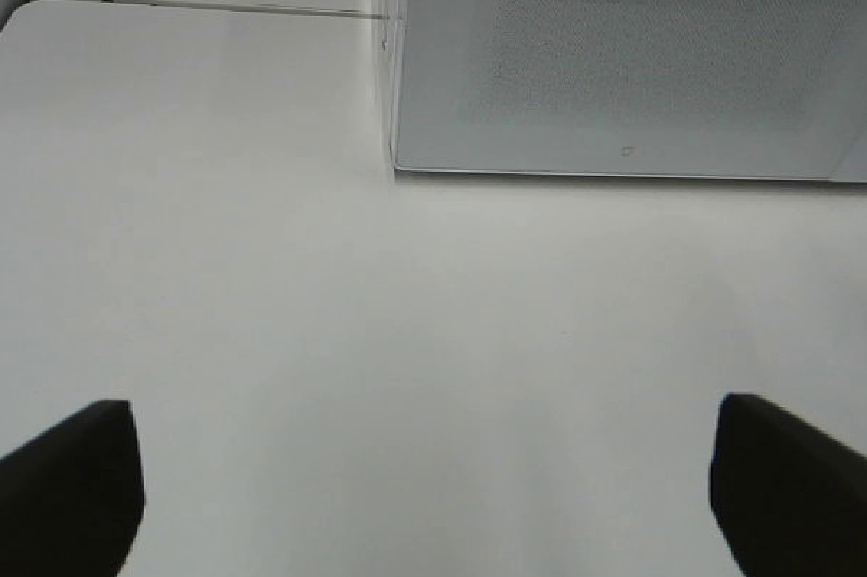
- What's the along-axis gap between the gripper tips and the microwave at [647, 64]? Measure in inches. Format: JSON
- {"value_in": 14.6}
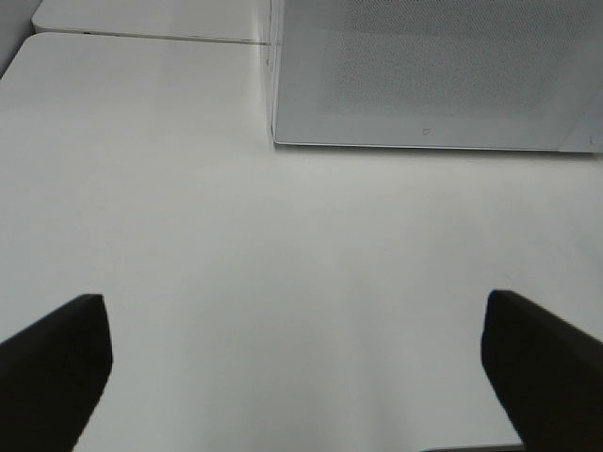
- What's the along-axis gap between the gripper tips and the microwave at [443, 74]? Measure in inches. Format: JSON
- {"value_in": 14.8}
